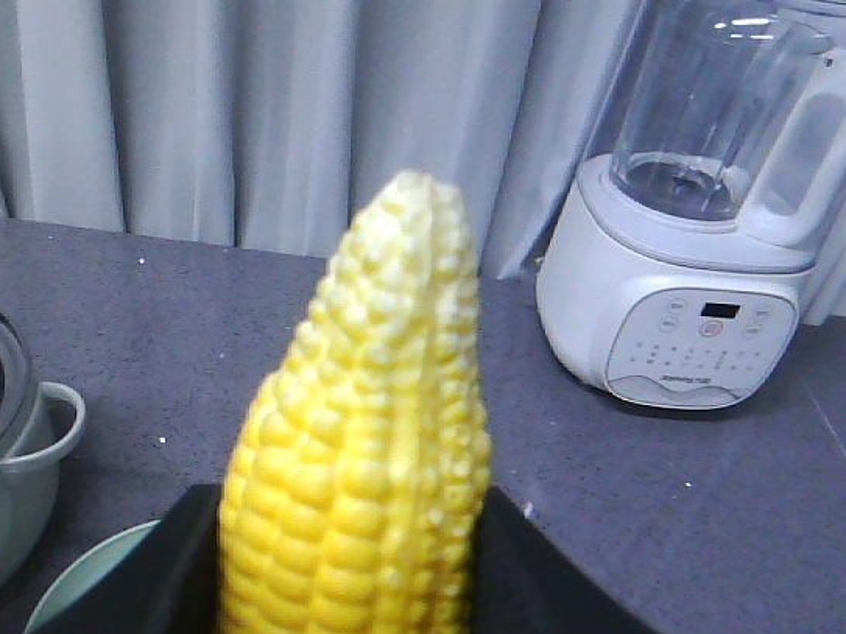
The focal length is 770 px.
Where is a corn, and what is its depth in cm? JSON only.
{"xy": [356, 483], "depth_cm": 8.4}
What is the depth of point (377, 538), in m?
0.083
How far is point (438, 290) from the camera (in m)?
0.096
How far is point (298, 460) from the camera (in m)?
0.090
